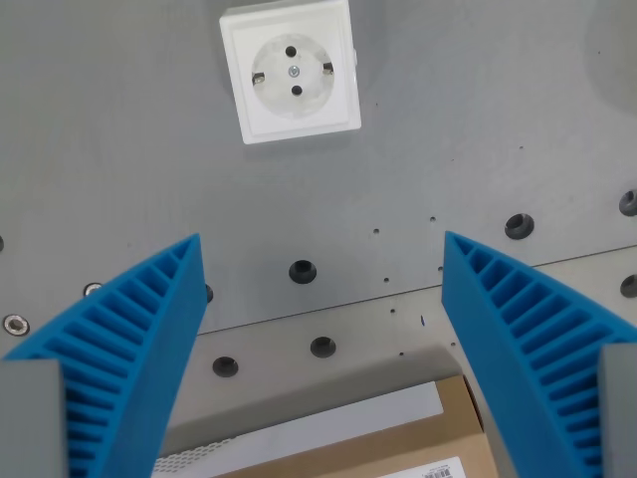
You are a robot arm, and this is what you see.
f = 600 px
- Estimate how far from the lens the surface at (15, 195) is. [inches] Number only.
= 14.4
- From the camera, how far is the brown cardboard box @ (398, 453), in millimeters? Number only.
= 383
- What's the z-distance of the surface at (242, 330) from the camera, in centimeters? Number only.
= 41.2
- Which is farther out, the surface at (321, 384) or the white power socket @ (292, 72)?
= surface at (321, 384)
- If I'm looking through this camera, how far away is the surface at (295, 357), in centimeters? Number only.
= 42.2
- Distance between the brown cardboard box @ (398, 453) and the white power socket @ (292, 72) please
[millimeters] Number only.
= 241
